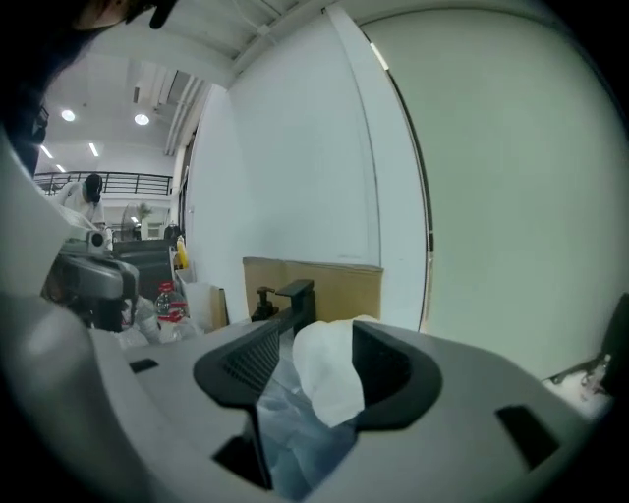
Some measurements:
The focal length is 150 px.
Question: What's the range from the camera to the spot at (x=306, y=342)? (in cm) Reply in plain English.
Answer: The spot at (x=306, y=342) appears at a camera distance of 21.0 centimeters.

Question: Report the depth value at the spot at (x=192, y=189). (in cm) Reply in plain English.
Answer: The spot at (x=192, y=189) has a depth from the camera of 144.1 centimeters.

Question: How far does the spot at (x=292, y=320) lie from the point of view of this shot? (in cm) Reply in plain English.
Answer: The image puts the spot at (x=292, y=320) at a depth of 28.4 centimeters.

Question: The spot at (x=330, y=205) and the spot at (x=286, y=187): how much farther off is the second one? (in cm) Reply in plain English.
Answer: How much farther the spot at (x=286, y=187) is than the spot at (x=330, y=205) from the camera: 9.4 centimeters.

Question: Tell me the distance from the camera to the spot at (x=190, y=248). (in cm) Reply in plain English.
Answer: The spot at (x=190, y=248) lies at roughly 151.0 centimeters from the camera.

